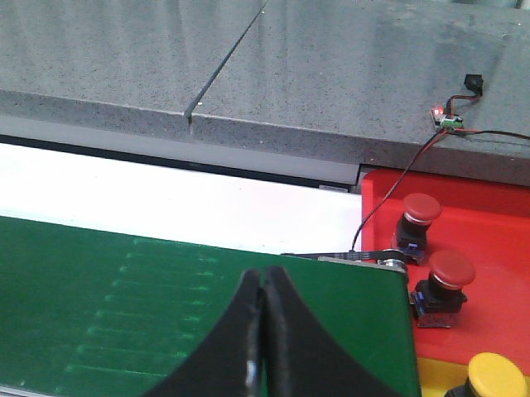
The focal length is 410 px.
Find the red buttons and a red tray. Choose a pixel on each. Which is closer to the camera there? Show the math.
Red buttons: at (422, 217), depth ≈ 40.5 cm
Red tray: at (497, 224), depth ≈ 50.3 cm
Compare the depths: 40.5 < 50.3
Answer: red buttons
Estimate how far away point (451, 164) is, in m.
0.478
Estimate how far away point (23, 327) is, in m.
0.309
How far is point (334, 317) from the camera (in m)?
0.323
